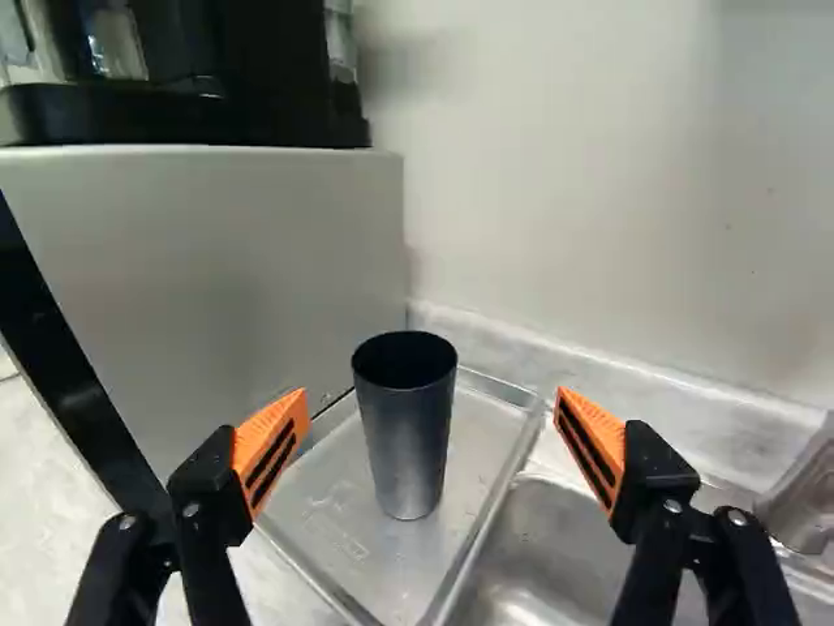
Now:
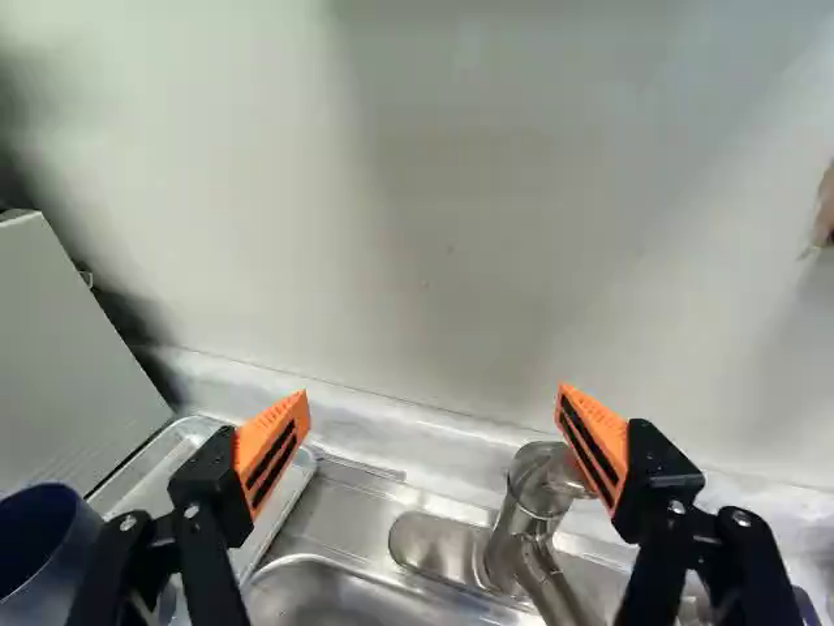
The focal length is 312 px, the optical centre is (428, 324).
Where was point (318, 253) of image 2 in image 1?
[614, 199]
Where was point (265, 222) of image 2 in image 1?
[570, 172]
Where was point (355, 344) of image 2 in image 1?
[610, 293]
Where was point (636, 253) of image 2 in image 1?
out of view
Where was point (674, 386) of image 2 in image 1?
out of view
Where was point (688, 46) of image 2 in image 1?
out of view
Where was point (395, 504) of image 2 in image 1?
hidden
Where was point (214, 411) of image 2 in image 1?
hidden
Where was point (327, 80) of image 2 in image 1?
[694, 49]
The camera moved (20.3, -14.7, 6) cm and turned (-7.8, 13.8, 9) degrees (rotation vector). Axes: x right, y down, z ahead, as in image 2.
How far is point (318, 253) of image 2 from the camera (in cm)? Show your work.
Match in image 1: (614, 199)
Lens distortion: small
Corrected for the turn = (614, 199) rotated by (7.8, -13.8, -9) degrees = (509, 141)
Disparity in x = 509 - 318 = 191 px
Pixels from centre = 509 - 428 = 81 px
Depth = (focal length · move right - pixels from centre · move ahead) / disparity = (312 · 20.3 - 81 · 6) / 191 = (6333.6 - 486) / 191 = 5847.6 / 191 = 30.6 cm
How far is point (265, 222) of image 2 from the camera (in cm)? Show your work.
Match in image 1: (570, 172)
Lens distortion: small
Corrected for the turn = (570, 172) rotated by (7.8, -13.8, -9) degrees = (466, 113)
Disparity in x = 466 - 265 = 201 px
Pixels from centre = 466 - 428 = 38 px
Depth = (focal length · move right - pixels from centre · move ahead) / disparity = (312 · 20.3 - 38 · 6) / 201 = (6333.6 - 228) / 201 = 6105.6 / 201 = 30.4 cm
